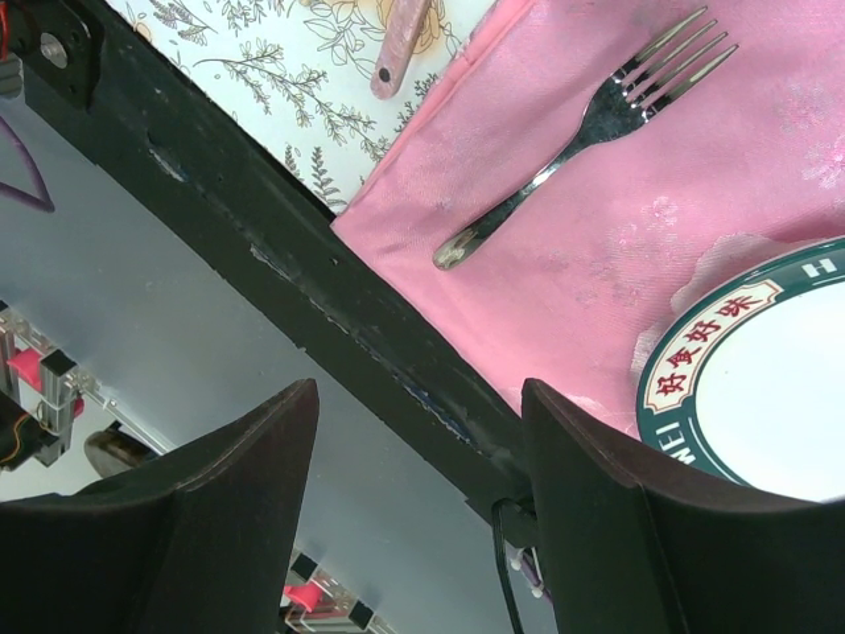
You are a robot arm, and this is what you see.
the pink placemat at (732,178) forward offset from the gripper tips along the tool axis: 85 mm
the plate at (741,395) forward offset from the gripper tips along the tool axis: 50 mm
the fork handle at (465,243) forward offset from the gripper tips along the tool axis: 122 mm
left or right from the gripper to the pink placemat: Right
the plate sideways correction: Right by 153 mm
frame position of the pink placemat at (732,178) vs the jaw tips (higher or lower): Higher
